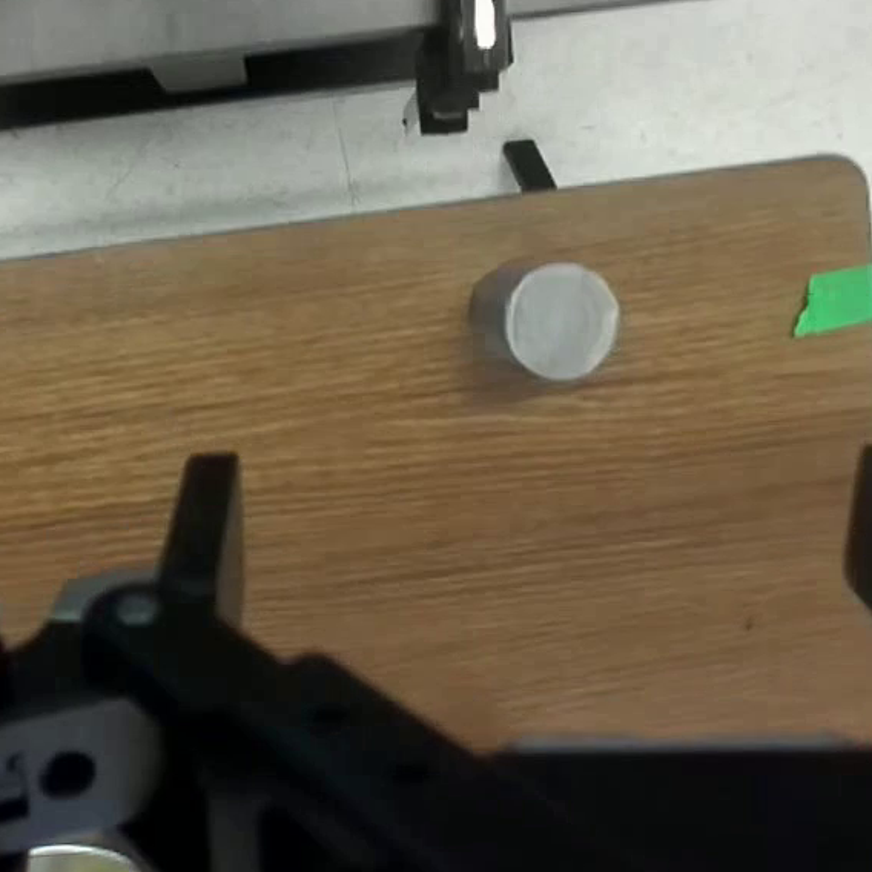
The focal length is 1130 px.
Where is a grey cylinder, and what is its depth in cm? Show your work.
Pixel: (544, 310)
Edge pixels: (544, 263), (544, 378)
Apparent size = 378 - 263 = 115 px
Actual size ~ 4.3 cm
Distance from the camera = focal length * actual size / apparent size = 1130 * 4.3 / 115 = 42.3 cm
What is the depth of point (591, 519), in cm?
48.9
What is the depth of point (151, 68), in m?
0.47
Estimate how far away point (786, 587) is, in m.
0.50
